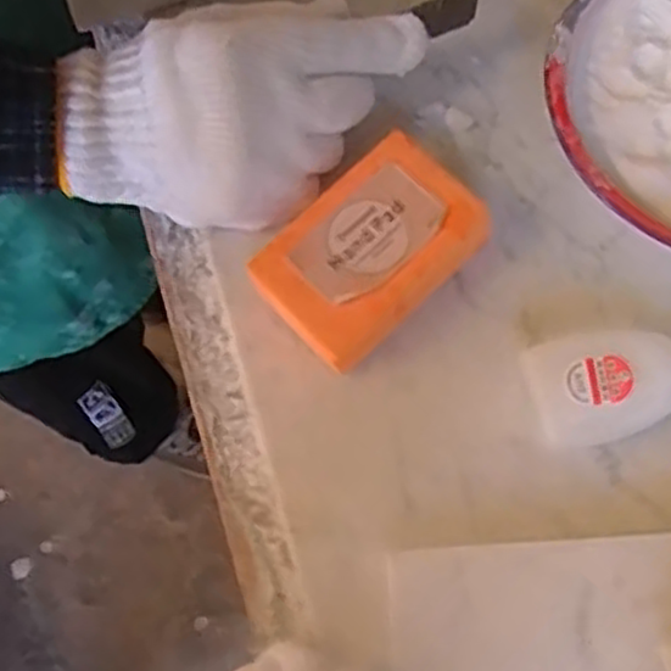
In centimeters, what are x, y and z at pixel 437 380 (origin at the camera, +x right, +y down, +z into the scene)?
(4.4, 1.9, 36.5)

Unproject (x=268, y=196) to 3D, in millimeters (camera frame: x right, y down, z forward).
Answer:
(-30, -62, 379)

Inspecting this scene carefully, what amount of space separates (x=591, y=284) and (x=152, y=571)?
0.970 m

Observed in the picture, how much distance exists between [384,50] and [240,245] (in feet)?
0.363

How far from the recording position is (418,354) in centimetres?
37.0

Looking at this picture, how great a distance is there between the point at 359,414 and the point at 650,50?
0.211 meters

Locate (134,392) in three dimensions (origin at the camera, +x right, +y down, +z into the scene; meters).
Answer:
(-0.234, 0.066, 0.996)

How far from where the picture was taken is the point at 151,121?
1.200ft

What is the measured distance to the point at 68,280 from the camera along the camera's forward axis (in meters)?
0.693

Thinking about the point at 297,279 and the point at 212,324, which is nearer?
the point at 297,279

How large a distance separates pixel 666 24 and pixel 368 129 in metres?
0.144

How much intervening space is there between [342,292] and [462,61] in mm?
156

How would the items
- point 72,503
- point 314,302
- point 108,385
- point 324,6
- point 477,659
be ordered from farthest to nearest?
point 72,503 → point 108,385 → point 324,6 → point 314,302 → point 477,659

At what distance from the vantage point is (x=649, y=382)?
0.338m

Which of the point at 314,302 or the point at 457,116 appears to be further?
the point at 457,116

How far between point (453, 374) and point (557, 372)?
1.79 inches

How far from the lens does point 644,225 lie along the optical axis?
0.331 meters

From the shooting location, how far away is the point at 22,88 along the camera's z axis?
0.354 m

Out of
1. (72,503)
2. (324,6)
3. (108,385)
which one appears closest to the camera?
(324,6)

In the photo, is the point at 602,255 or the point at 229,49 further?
the point at 602,255

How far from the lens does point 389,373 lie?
14.48 inches

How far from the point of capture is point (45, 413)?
3.182ft

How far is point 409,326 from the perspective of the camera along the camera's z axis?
37.5 cm
